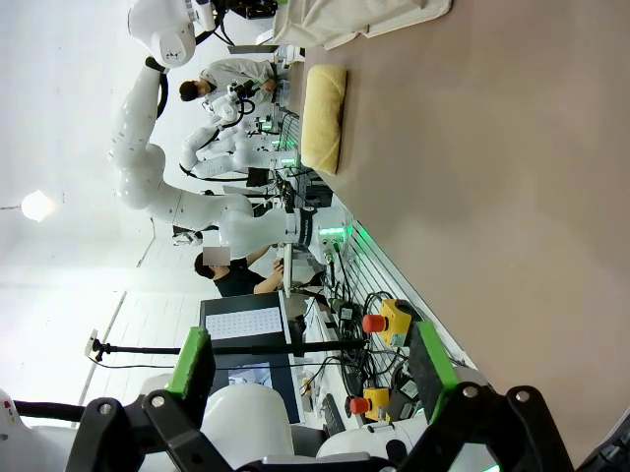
Measured from the camera, the yellow towel near x=325, y=118 is 67 centimetres away.
In this image, the depth of the surface at x=589, y=247 is roughly 18 centimetres.
The distance of the yellow towel near x=325, y=118 from the surface at x=589, y=247 is about 57 centimetres.
In the real scene, the surface at x=21, y=319 and the surface at x=324, y=121 are separated by 510 centimetres, point to point.
